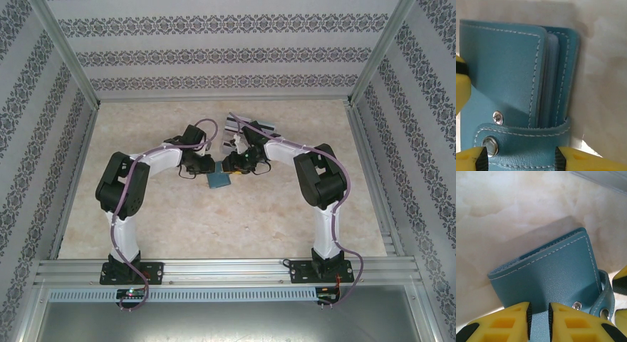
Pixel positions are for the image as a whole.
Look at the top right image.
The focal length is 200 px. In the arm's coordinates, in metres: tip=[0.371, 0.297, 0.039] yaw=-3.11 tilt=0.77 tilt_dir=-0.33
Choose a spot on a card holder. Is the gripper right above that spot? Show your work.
Card holder: at (505, 68)
Where the gripper would land: (521, 156)
Offset right in the picture ≈ -0.016 m
Offset up in the picture ≈ 0.040 m
Picture right, in the arm's axes = (cos(yaw), sin(yaw)) = (cos(-3.11), sin(-3.11)) = (-1.000, -0.032)
Picture up, in the arm's axes = (-sin(yaw), cos(yaw)) = (0.032, -1.000)
Move = offset right × picture right + offset up × picture up = -0.016 × (-1.000, -0.032) + 0.040 × (0.032, -1.000) = (0.017, -0.039) m
Target = tip + move = (0.371, 0.297) + (0.017, -0.039) = (0.388, 0.258) m
Distance to move = √(0.017² + (-0.039)²) = 0.043 m
Lined up (within 0.02 m)? 0.043 ≥ 0.02, so no
